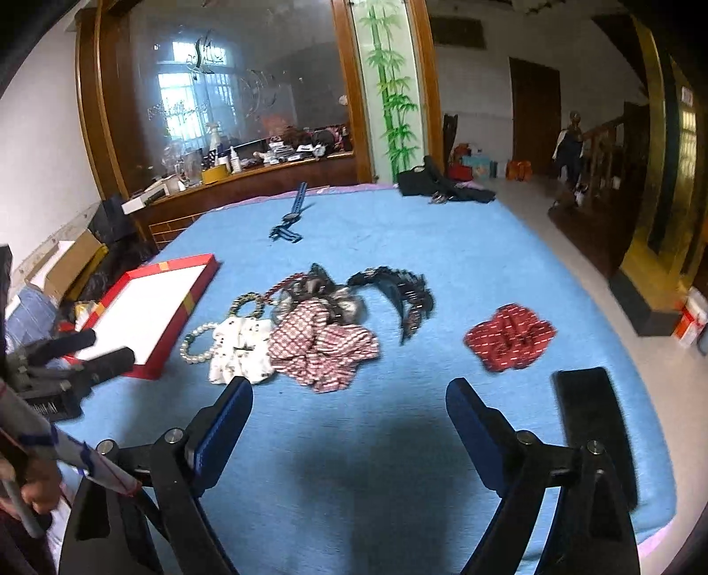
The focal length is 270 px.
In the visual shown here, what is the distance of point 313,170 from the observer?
848 mm

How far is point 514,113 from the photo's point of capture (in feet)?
8.954

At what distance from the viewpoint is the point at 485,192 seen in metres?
0.568

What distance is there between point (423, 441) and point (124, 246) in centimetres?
151.5

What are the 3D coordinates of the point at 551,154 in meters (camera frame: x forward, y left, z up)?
(2.947, -3.249, 2.444)

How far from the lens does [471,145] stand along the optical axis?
3.234 m

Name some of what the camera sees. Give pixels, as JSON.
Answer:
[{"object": "dark phone", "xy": [592, 420]}]

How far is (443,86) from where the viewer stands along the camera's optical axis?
2754 mm

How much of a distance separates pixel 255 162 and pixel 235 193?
15.4cm

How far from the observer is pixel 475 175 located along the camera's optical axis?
328.1 cm

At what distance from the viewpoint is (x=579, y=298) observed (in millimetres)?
284

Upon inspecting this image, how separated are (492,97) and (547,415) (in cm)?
447.3

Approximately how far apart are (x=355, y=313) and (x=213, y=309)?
0.221 m

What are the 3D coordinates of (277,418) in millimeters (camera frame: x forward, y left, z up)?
(227, 65, -103)

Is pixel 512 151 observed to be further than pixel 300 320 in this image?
Yes

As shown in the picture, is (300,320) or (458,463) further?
(300,320)

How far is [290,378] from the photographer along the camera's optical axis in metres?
0.262

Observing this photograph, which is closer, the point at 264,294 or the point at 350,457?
the point at 350,457
